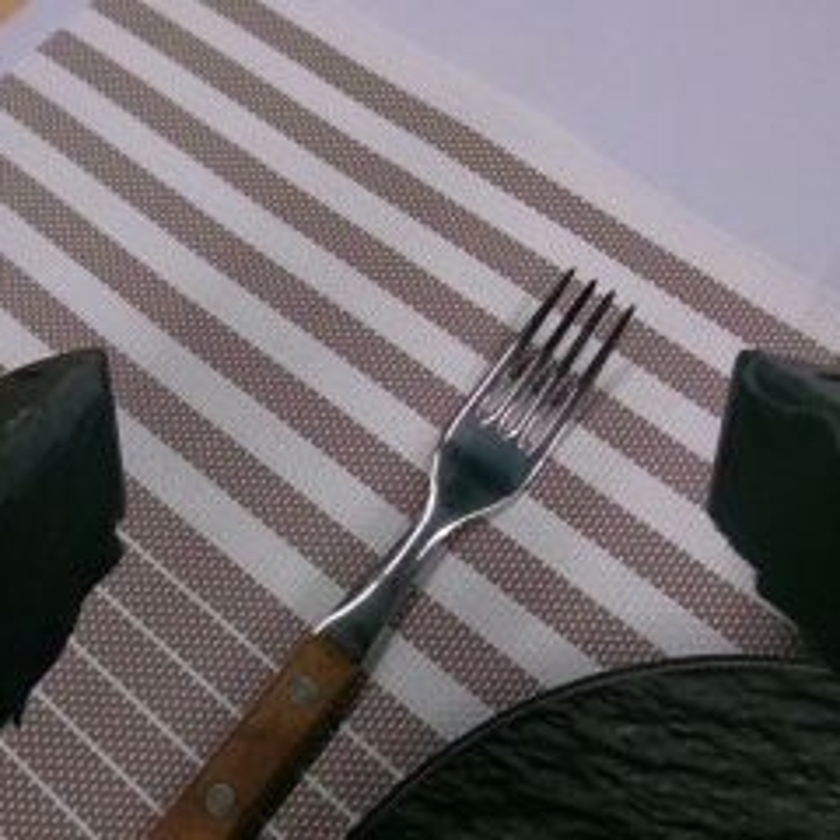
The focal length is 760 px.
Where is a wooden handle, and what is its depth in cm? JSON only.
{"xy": [253, 764], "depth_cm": 15.7}
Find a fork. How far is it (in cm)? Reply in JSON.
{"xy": [530, 393], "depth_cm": 19.4}
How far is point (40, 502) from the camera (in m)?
0.078
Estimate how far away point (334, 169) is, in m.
0.220
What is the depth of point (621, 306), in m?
0.202
